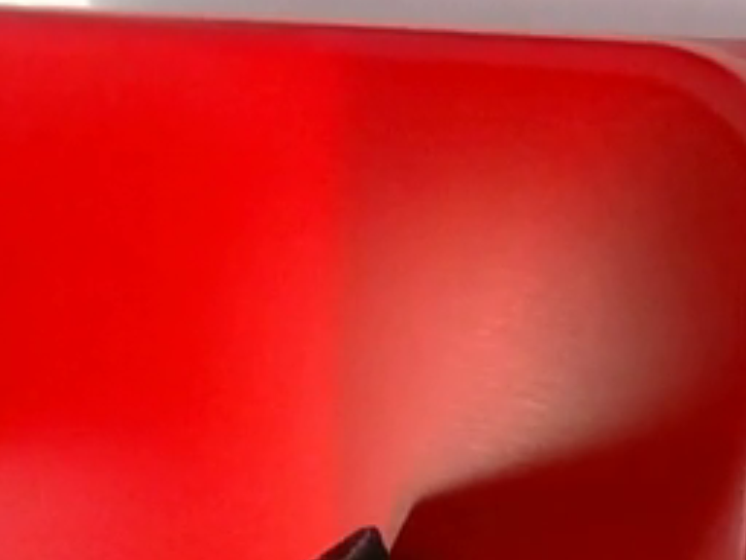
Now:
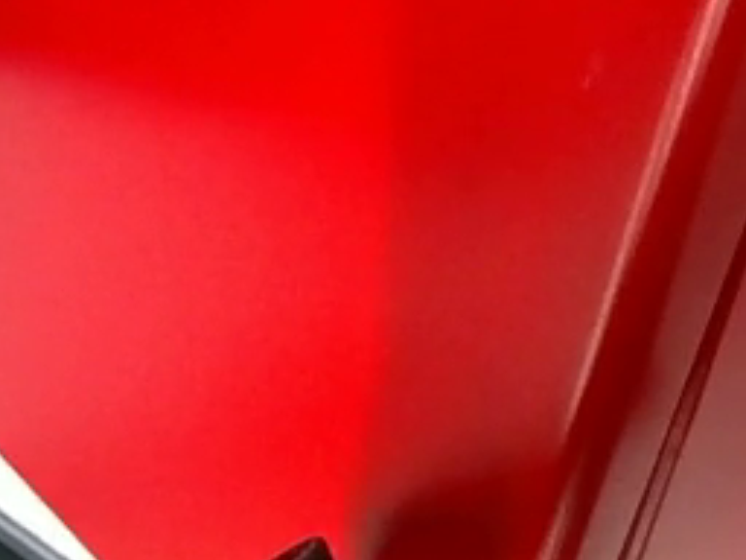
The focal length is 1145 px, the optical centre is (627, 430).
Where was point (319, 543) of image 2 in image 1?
on the gripper
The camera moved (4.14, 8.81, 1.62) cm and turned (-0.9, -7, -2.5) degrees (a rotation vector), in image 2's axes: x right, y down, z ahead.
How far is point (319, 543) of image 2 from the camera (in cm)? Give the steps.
Match in image 1: it moves with the camera, so can't triangulate
Depth by eye ≈ 14.3 cm
